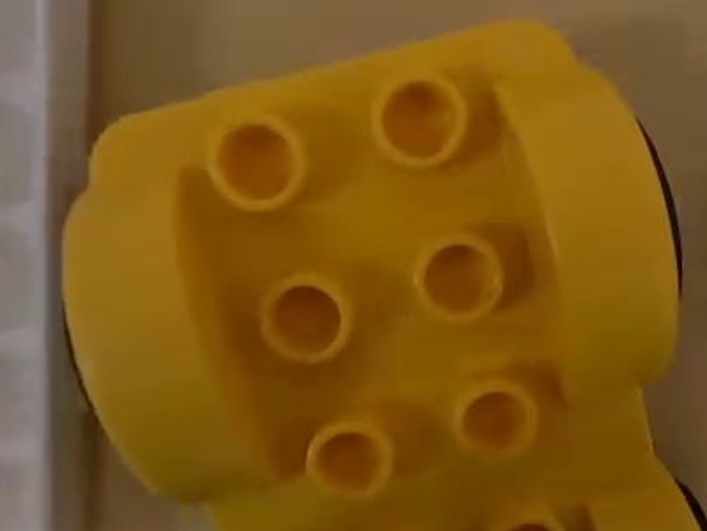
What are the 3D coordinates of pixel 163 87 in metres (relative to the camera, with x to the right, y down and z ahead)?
(-0.024, -0.023, 0.096)

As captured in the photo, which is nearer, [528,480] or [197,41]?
[528,480]

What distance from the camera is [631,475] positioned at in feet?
0.234

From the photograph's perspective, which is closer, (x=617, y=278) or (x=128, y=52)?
(x=617, y=278)

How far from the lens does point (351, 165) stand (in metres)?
0.068

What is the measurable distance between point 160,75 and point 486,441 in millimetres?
63

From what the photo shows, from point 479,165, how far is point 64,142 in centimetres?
5.1

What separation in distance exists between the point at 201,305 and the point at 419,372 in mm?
22

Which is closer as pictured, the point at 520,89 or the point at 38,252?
the point at 520,89

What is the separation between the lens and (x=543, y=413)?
0.070 meters

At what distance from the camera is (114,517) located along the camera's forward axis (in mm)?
109

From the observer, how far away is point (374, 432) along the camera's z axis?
6.8cm

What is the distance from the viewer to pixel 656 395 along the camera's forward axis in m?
0.096

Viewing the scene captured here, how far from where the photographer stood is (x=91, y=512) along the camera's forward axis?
0.108m

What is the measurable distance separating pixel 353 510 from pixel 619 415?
1.20 inches

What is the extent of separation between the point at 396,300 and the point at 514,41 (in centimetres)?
2.8

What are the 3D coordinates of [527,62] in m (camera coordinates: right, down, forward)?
(0.017, -0.020, 0.068)

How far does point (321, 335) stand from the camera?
2.69 inches

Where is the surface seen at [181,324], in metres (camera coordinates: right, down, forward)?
(-0.015, 0.005, 0.064)

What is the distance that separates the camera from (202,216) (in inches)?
2.72
